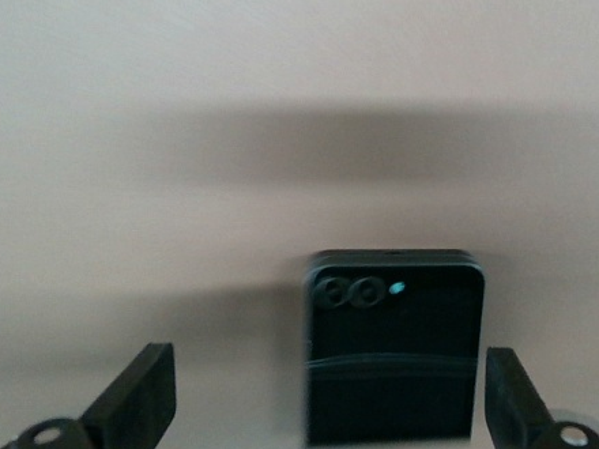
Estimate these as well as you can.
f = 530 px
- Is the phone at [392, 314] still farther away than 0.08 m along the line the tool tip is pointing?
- no
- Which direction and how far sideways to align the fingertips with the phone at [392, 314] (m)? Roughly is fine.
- 0.02 m right
